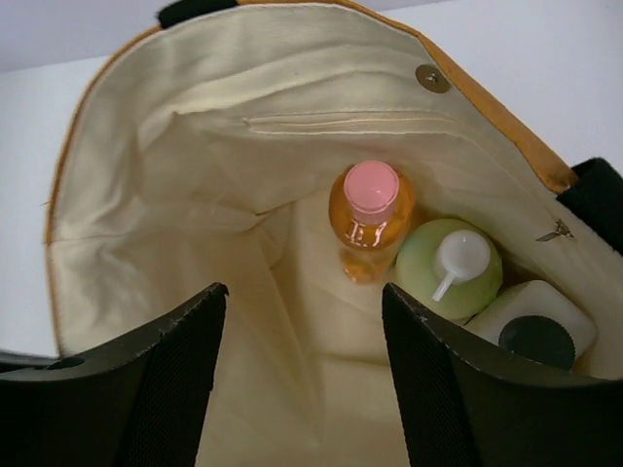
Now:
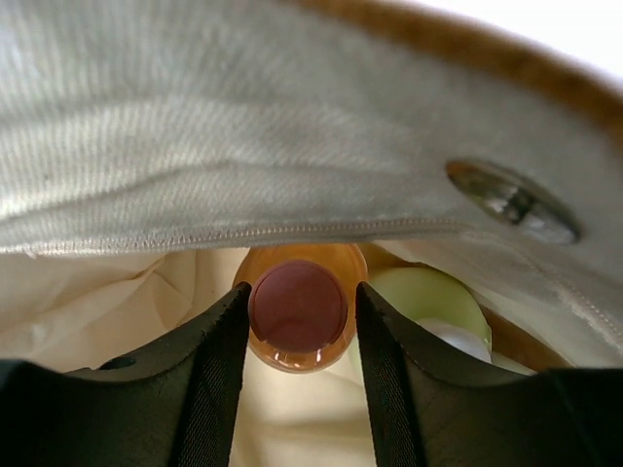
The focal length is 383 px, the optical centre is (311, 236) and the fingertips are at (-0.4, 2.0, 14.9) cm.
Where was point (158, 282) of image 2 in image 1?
[264, 236]
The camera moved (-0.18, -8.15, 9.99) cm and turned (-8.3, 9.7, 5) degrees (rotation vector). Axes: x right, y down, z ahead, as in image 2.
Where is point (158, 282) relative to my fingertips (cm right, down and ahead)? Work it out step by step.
Match in image 1: (264, 236)
Lens distortion: small
Corrected for the turn = (264, 236) rotated by (8.3, -9.7, -5) degrees = (193, 186)
Disparity in y = 186 - 282 = -96 px
Pixels from centre = 186 - 236 = -50 px
Depth = (focal length * move down - pixels from centre * move ahead) / disparity = (383 * (-8.15) - (-50) * 9.99) / (-96) = (-3121.45 - (-499.5)) / (-96) = -2621.95 / (-96) = 27.3 cm
Right of the camera = (x - centre x) * depth / focal length = (158 - 311) * 27.3 / 383 = -10.9 cm
Down from the camera = (y - centre y) * depth / focal length = (282 - 236) * 27.3 / 383 = 3.3 cm
From the fingertips = (right, down, depth) - fingertips = (-10.9, 3.3, 27.3) - (-0.4, 2.0, 14.9) = (-10.5, 1.3, 12.4) cm
Between the fingers? no
